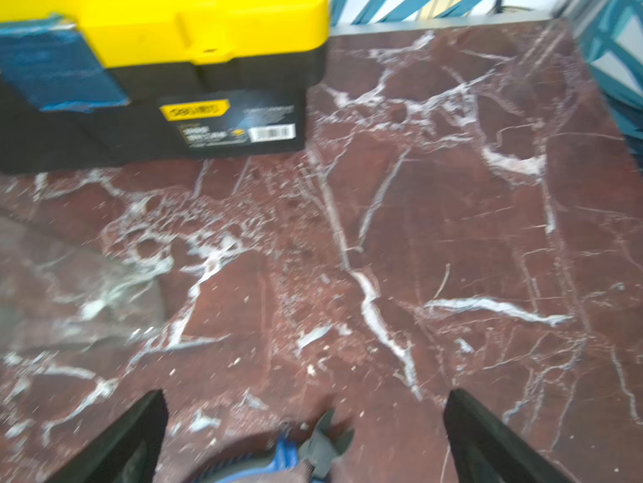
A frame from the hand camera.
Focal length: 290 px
The side offset from the fingertips to the yellow label at column 207, row 108 works out to 8.3 centimeters left.
The distance from the fingertips to the white label at column 273, row 133 is 23.7 centimeters.
From the fingertips, the distance to the yellow toolbox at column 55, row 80 comes to 24.3 centimeters.
Viewed through the wrist-mounted camera, the yellow label at column 207, row 108 is displaced vertically from the gripper's boresight by 7.4 centimeters up.
Depth-wise, along the approach, the yellow label at column 207, row 108 lies in front of the fingers by 19.9 centimeters.
